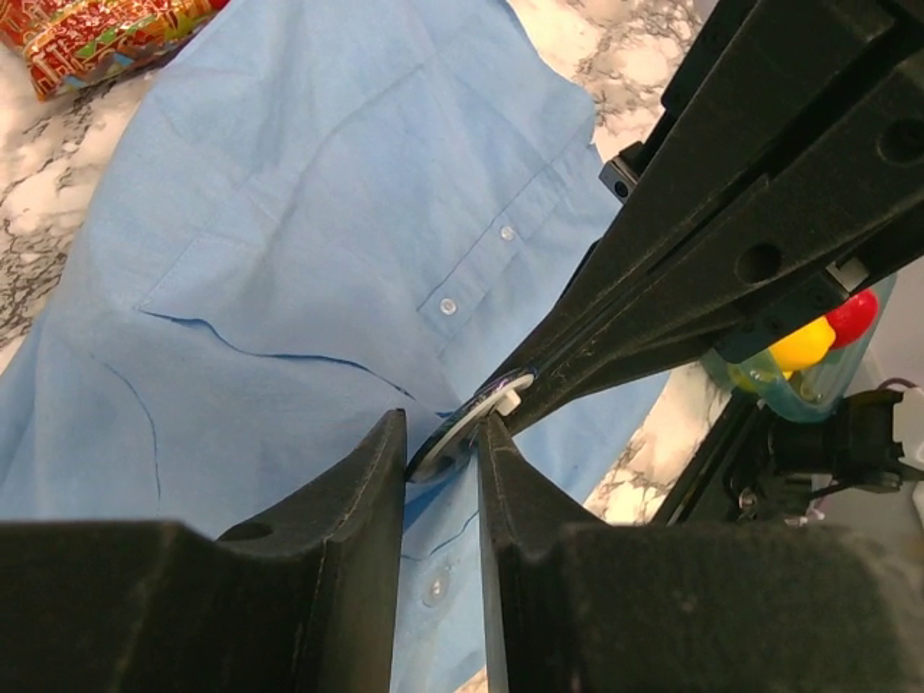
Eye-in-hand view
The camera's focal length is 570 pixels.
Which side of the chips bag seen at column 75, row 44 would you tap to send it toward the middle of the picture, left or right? Left
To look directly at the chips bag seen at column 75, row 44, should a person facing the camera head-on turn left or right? Right
